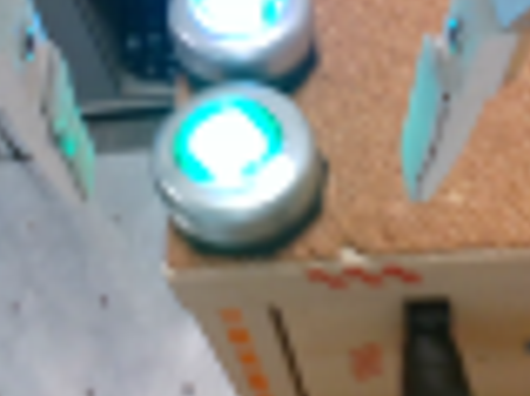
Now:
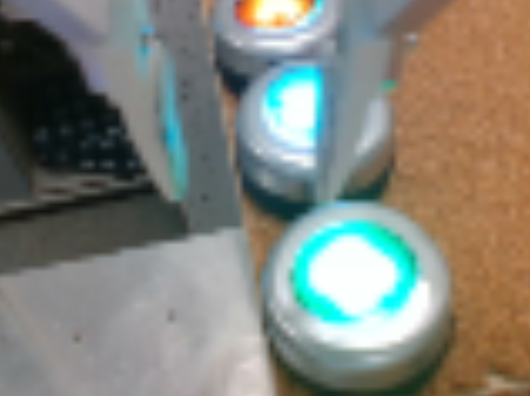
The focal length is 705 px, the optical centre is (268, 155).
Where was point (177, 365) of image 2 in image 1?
hidden
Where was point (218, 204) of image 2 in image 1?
hidden
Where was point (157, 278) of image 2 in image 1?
hidden
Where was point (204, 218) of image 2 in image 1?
hidden
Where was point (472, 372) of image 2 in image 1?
[329, 243]
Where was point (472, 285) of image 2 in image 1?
[354, 173]
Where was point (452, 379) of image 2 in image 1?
[309, 246]
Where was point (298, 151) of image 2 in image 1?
[212, 38]
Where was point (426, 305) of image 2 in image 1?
[280, 176]
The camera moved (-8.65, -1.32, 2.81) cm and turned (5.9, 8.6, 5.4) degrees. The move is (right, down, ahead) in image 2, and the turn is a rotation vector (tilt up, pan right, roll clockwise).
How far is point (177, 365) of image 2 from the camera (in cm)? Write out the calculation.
Match in image 1: hidden, so can't triangulate
Depth by eye ≈ 72.6 cm
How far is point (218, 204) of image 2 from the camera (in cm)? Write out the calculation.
Match in image 1: hidden, so can't triangulate
Depth by eye ≈ 163.0 cm
